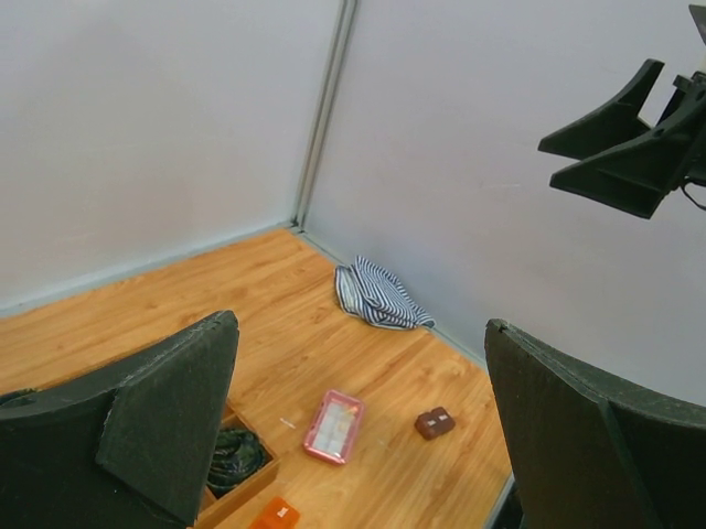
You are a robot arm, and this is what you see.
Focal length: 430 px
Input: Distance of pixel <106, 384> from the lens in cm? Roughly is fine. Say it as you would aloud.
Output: Eight centimetres.
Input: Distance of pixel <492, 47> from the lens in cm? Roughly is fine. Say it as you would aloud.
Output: Seventy-five centimetres.
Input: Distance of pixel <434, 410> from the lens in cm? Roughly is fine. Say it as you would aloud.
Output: Seventy centimetres.
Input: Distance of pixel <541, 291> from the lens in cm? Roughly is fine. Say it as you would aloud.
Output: Eighty-three centimetres.
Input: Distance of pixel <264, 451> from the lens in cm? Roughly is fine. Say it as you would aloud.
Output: Fifty-four centimetres.
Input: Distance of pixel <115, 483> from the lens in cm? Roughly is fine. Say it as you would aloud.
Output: Eight centimetres.
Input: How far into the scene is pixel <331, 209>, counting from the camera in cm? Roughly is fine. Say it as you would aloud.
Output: One hundred nine centimetres.
